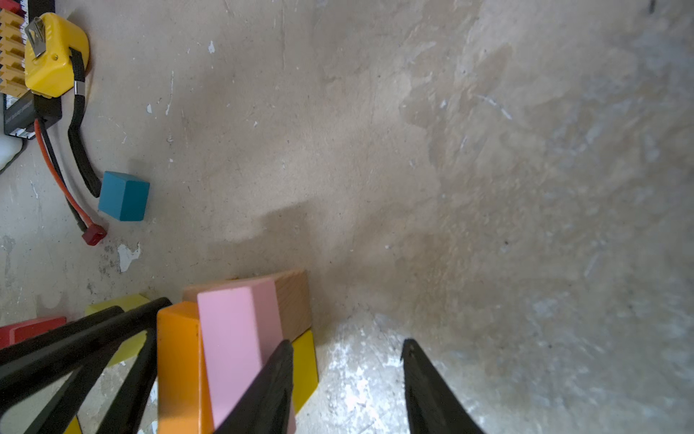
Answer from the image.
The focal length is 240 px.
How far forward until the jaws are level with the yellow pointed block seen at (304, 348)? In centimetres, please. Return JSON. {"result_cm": 2.1}
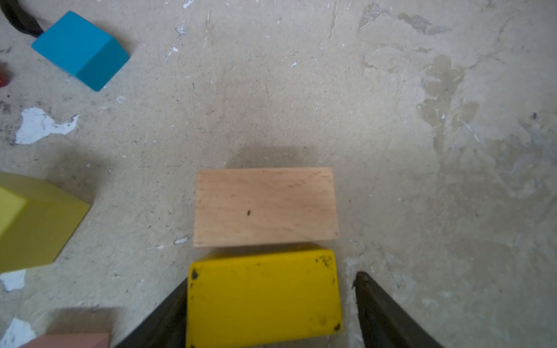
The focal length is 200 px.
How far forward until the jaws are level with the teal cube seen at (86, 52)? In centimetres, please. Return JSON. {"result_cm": 6.1}
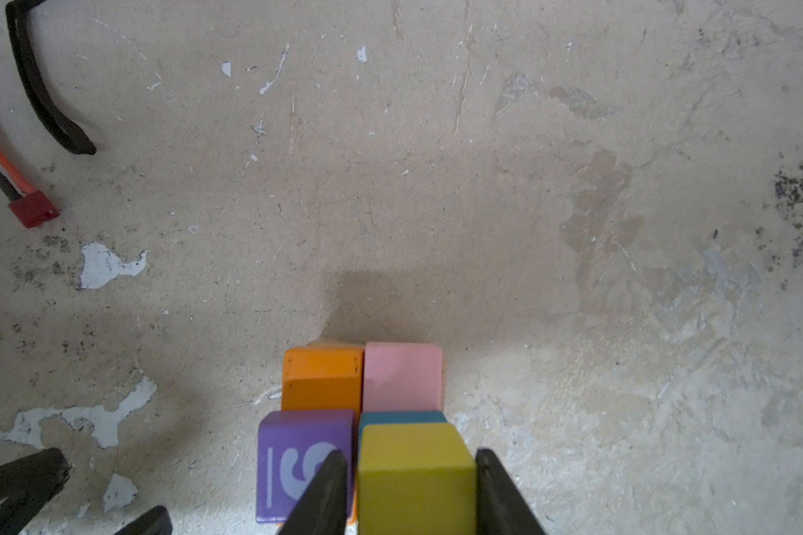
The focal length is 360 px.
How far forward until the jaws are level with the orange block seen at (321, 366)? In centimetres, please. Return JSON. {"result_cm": 4.2}
